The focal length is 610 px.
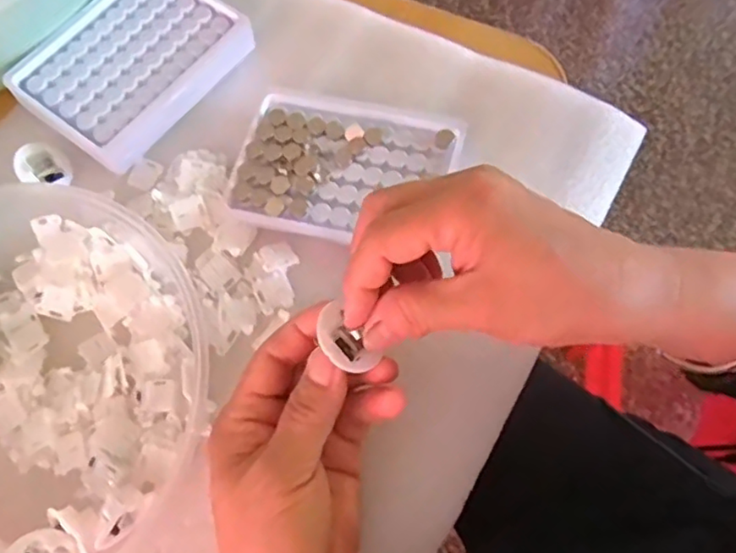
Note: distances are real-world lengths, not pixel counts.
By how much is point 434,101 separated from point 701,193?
984 mm

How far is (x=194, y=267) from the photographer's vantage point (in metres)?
0.35

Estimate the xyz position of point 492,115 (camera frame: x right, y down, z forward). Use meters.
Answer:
(0.077, -0.099, 0.381)

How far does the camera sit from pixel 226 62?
399 mm

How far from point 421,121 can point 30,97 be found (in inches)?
9.64

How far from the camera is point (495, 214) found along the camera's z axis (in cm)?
22.5

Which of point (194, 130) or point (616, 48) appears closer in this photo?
point (194, 130)

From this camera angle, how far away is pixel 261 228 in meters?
0.36

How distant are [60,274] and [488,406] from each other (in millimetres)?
243

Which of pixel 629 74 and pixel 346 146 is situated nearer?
pixel 346 146

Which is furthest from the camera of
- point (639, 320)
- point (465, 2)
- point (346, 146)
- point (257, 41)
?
point (465, 2)

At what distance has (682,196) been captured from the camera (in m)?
1.17

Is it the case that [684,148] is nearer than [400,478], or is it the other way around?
[400,478]

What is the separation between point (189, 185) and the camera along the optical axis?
36.8cm

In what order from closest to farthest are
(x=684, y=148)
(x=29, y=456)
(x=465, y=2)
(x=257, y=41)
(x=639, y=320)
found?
(x=639, y=320) < (x=29, y=456) < (x=257, y=41) < (x=684, y=148) < (x=465, y=2)

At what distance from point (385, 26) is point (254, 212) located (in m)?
0.16

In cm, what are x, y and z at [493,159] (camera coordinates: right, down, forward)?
(7.6, -7.0, 37.1)

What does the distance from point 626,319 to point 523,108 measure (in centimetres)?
19.0

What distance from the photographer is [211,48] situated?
39.3cm

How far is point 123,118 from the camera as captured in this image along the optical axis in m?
0.37

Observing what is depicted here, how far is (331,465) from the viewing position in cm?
28.1

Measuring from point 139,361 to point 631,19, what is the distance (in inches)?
54.36

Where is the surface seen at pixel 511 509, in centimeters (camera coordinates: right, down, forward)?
(10.2, 16.5, 43.5)
